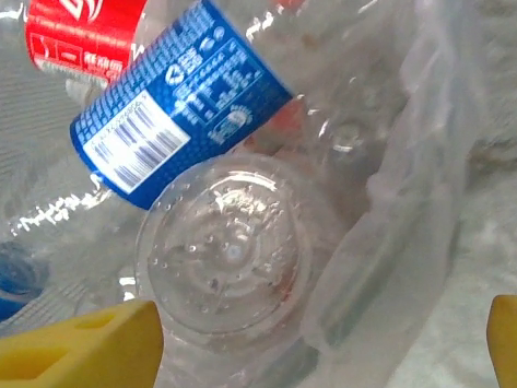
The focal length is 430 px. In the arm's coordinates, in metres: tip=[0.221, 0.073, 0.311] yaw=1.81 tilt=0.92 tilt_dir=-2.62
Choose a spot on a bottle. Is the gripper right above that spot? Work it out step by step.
Bottle: at (82, 14)
Where the gripper would land: (450, 342)
Error right in the picture ≈ -0.116 m
Error up in the picture ≈ 0.132 m
Picture right, in the arm's axes = (cos(yaw), sin(yaw)) = (cos(1.81), sin(1.81)) = (-0.237, 0.972)
Picture up, in the arm's axes = (-sin(yaw), cos(yaw)) = (-0.972, -0.237)
Move = error right * picture right + error up * picture up = -0.116 * (-0.237, 0.972) + 0.132 * (-0.972, -0.237) = (-0.101, -0.144) m
Target = tip + move = (0.221, 0.073) + (-0.101, -0.144) = (0.120, -0.071) m
Distance to move = sqrt((-0.101)^2 + (-0.144)^2) = 0.176 m
Lined up (within 0.02 m)? 0.176 >= 0.02, so no
